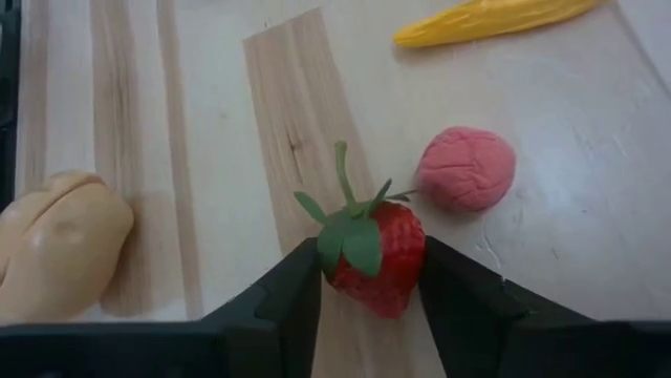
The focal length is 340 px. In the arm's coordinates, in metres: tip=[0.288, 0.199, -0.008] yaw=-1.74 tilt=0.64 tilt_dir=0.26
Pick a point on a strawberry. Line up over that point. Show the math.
Strawberry: pixel (373, 255)
Going straight down, the gripper lands at: (370, 249)
Offset right in the picture ≈ 0.005 m
Offset up in the picture ≈ -0.003 m
Picture right, in the arm's axes = (cos(yaw), sin(yaw)) = (cos(-1.74), sin(-1.74)) = (-0.168, -0.986)
Picture up, in the arm's axes = (-sin(yaw), cos(yaw)) = (0.986, -0.168)
Move = offset right * picture right + offset up * picture up = 0.005 * (-0.168, -0.986) + (-0.003) * (0.986, -0.168) = (-0.004, -0.004) m
Goal = tip + move = (0.288, 0.199) + (-0.004, -0.004) = (0.284, 0.195) m
Length of the move = sqrt((-0.004)^2 + (-0.004)^2) = 0.006 m
Lined up already (within 0.02 m)? 0.006 < 0.02, so yes
